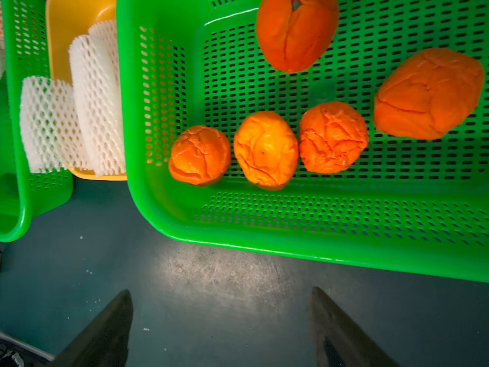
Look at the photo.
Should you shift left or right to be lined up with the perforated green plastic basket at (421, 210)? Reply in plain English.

To line up with the perforated green plastic basket at (421, 210), the gripper must shift right.

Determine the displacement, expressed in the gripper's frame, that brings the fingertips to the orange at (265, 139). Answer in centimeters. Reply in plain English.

Measured from the fingertips in the gripper's frame, the orange at (265, 139) lies 4.6 cm to the right, 3.0 cm up and 14.1 cm forward.

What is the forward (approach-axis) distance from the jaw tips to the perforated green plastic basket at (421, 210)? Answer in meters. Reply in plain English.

The axial distance from the jaws to the perforated green plastic basket at (421, 210) is 0.096 m.

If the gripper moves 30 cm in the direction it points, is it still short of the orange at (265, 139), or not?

No.

